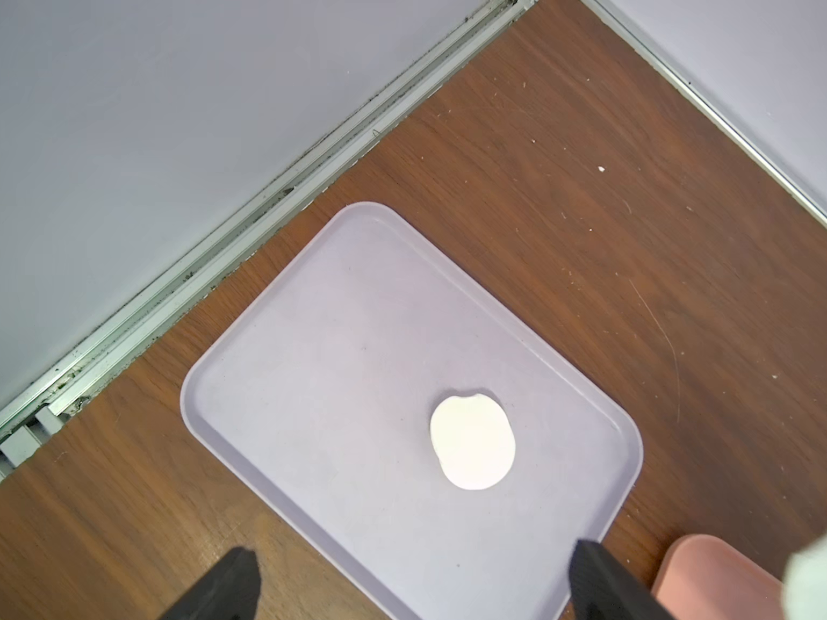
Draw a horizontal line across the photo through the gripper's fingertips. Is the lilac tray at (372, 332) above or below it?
Above.
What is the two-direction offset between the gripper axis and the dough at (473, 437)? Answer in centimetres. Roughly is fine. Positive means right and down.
(+6, +10)
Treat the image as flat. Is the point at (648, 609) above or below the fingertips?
Below.
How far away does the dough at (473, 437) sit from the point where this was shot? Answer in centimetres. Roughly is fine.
29
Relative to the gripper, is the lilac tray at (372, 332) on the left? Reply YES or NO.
YES.
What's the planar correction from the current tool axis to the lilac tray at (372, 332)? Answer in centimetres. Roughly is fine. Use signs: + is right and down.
(-2, +4)
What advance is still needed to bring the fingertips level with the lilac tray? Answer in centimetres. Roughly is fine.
21
